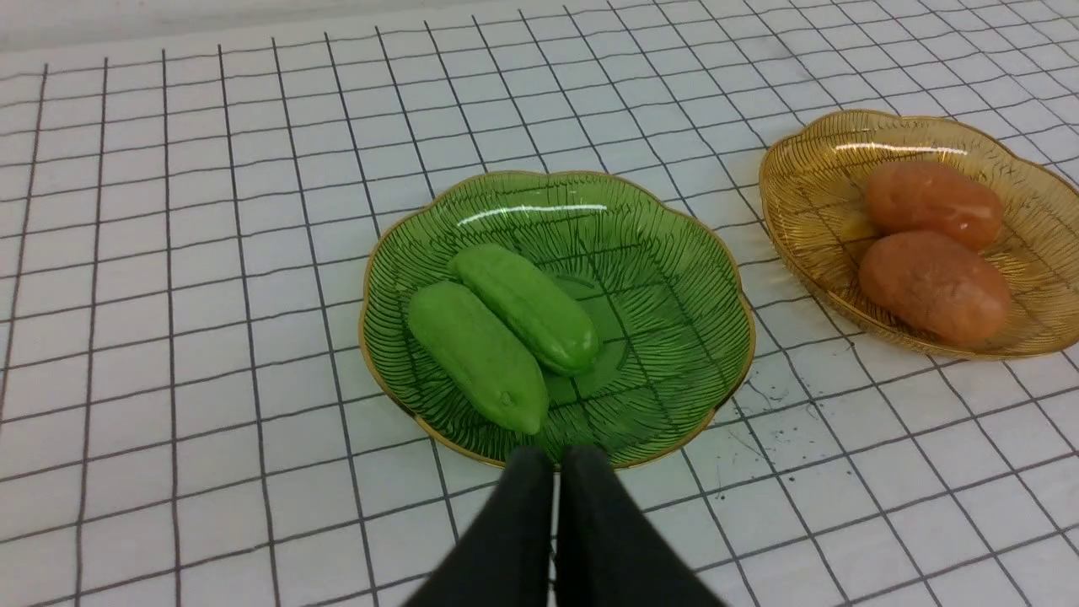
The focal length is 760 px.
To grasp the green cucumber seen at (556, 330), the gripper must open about 3.9 cm.
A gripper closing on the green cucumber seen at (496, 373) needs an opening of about 4.5 cm.
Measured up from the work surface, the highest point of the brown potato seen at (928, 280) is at 5.8 cm.
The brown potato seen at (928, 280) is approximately 6.2 cm in width.
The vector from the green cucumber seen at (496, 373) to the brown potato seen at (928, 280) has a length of 28.9 cm.
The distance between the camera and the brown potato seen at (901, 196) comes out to 55.4 cm.
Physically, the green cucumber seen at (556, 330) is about 11.2 cm in length.
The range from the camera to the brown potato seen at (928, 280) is 49.8 cm.
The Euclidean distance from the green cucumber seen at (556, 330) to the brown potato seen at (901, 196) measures 28.4 cm.
